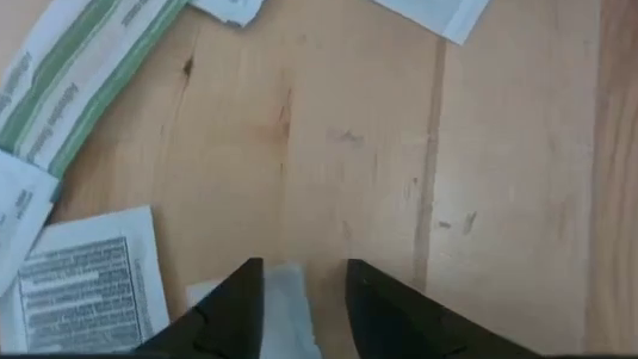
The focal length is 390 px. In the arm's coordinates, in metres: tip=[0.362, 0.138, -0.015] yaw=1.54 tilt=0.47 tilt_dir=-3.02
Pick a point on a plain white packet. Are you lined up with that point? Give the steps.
Plain white packet: pixel (289, 338)
Spot straight below the gripper: (310, 271)
Offset right in the picture ≈ -0.006 m
Offset up in the picture ≈ -0.019 m
Picture right, in the arm's axes = (cos(yaw), sin(yaw)) = (cos(1.54), sin(1.54)) = (0.031, 1.000)
Picture up, in the arm's axes = (-sin(yaw), cos(yaw)) = (-1.000, 0.031)
Move = offset right × picture right + offset up × picture up = -0.006 × (0.031, 1.000) + (-0.019) × (-1.000, 0.031) = (0.019, -0.007) m
New position = tip + move = (0.362, 0.138) + (0.019, -0.007) = (0.381, 0.131) m
Distance to move = √(0.019² + (-0.007)²) = 0.02025 m
Lined up (within 0.02 m)? 0.02025 ≥ 0.02, so no
